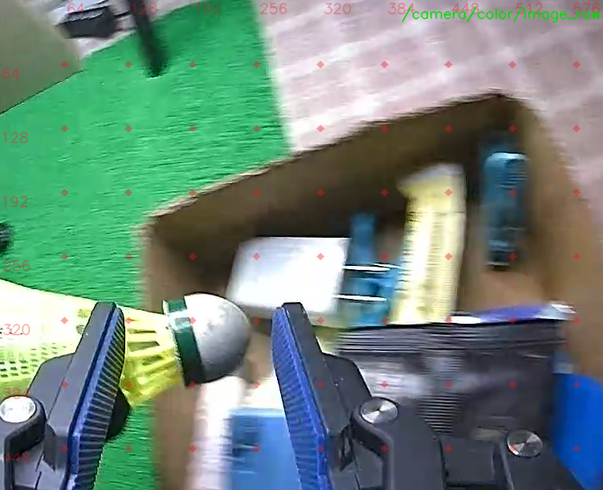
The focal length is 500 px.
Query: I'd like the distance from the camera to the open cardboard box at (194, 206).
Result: roughly 0.197 m
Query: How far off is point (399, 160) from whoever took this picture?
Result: roughly 0.197 m
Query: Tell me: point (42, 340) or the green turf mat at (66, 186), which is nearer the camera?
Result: point (42, 340)
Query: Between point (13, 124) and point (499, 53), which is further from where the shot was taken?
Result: point (13, 124)
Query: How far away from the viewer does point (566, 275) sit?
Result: roughly 0.168 m
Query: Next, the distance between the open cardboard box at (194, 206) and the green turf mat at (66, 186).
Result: roughly 0.157 m
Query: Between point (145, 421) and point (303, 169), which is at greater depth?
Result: point (145, 421)
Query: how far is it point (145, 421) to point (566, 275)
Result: roughly 0.204 m
